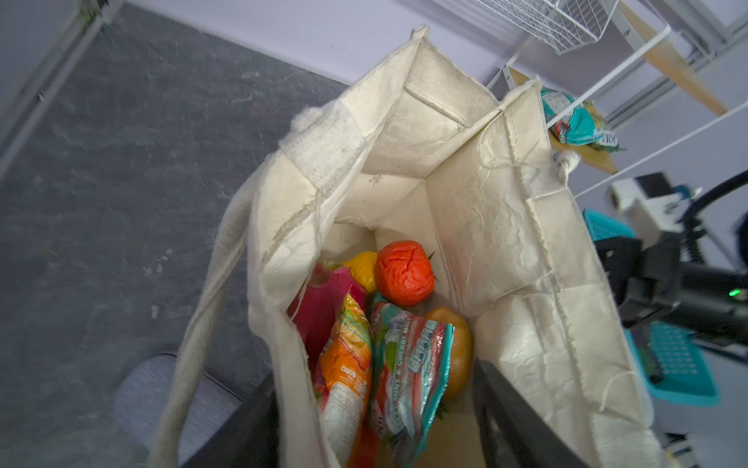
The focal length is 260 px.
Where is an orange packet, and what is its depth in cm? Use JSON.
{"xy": [346, 377], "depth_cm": 17.5}
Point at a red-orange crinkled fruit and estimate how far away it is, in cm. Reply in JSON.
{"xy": [403, 272], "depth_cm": 24.3}
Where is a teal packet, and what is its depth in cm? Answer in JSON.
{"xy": [408, 365], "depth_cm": 16.0}
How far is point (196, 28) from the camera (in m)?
0.49
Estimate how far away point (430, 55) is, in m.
0.17
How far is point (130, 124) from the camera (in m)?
0.37
